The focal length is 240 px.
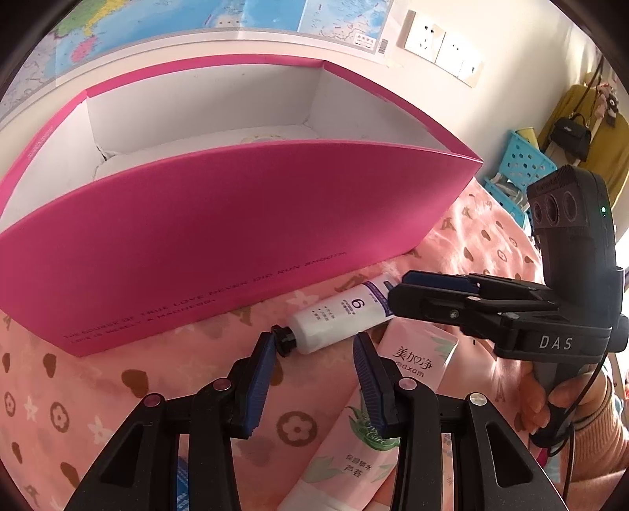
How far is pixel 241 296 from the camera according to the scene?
130mm

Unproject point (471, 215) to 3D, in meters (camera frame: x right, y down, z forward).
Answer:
(0.214, -0.084, 0.277)

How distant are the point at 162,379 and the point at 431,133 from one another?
251mm

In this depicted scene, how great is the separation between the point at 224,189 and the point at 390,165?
68 mm

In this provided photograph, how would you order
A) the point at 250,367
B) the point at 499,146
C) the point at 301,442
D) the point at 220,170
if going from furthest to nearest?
1. the point at 499,146
2. the point at 301,442
3. the point at 250,367
4. the point at 220,170

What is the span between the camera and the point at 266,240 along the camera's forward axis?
0.10 meters

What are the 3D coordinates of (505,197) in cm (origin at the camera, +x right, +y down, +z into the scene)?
(65.1, -27.3, 60.9)

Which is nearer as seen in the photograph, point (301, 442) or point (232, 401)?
point (232, 401)

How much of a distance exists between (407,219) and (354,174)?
7.4 cm

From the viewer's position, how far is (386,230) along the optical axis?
0.14 meters

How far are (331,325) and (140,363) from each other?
0.11 m

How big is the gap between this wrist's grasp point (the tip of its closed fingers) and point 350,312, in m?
0.03

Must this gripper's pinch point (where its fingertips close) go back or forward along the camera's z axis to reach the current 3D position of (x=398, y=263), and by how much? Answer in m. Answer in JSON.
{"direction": "forward", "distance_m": 0.065}

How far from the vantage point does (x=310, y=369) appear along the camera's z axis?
0.13 m

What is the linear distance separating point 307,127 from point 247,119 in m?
0.08

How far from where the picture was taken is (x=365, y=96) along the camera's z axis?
192mm

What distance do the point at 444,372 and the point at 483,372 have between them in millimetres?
52

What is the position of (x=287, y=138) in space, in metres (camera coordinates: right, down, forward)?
(-0.034, -0.168, 0.261)

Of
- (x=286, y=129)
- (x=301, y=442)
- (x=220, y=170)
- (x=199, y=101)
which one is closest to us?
(x=220, y=170)

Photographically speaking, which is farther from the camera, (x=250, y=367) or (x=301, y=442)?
(x=301, y=442)

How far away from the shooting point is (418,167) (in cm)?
10.2

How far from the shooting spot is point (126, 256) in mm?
65

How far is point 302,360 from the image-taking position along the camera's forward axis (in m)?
0.13

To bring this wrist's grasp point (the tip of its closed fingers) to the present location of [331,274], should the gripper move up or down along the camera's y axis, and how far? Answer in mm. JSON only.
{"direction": "up", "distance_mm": 36}

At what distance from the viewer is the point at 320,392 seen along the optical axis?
4.92 inches

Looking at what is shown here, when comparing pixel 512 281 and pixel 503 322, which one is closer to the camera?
pixel 503 322

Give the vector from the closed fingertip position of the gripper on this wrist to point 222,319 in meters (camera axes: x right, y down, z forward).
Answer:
(-0.056, -0.009, 0.006)
